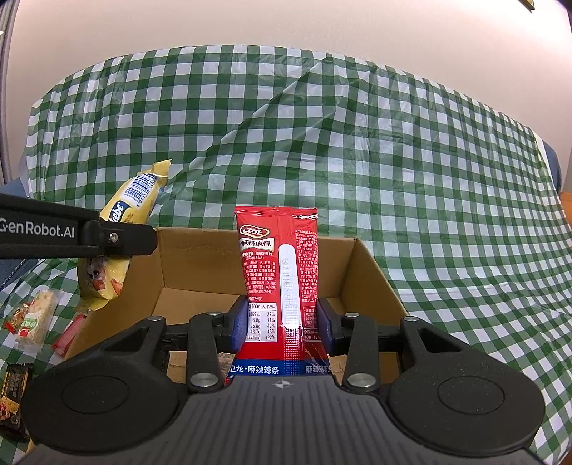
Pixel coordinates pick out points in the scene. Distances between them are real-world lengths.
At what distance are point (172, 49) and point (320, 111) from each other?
0.376 metres

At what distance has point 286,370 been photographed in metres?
0.117

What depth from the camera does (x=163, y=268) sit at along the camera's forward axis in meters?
0.353

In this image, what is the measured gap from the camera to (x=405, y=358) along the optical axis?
0.072 m

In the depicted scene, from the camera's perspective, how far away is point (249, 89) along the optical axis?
50.0 cm

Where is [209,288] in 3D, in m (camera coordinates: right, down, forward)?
(-0.108, 0.069, 0.372)

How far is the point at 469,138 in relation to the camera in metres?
0.582

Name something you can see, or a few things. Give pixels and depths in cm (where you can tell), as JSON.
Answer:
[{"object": "dark packet", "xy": [14, 390]}, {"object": "red snack packet", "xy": [277, 272], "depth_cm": 14.8}, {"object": "pale wrapped bar", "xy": [36, 318]}, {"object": "green-and-white checked cloth", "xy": [358, 143], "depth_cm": 55.0}, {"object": "open cardboard box", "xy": [372, 272], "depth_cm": 29.6}]

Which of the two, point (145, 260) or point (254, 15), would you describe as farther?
point (254, 15)

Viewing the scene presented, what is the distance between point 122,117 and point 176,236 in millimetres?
358

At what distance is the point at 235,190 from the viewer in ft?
1.691

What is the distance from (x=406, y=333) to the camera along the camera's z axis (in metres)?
0.077

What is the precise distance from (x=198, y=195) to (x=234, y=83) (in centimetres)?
25.3

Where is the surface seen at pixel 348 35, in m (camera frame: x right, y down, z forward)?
(0.184, -0.582, 0.580)

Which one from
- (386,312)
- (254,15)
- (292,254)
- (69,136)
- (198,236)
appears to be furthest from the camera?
(254,15)

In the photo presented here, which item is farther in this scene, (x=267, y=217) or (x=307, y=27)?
(x=307, y=27)

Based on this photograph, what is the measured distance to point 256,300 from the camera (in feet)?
0.447

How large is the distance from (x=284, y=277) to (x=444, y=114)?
2.299 ft
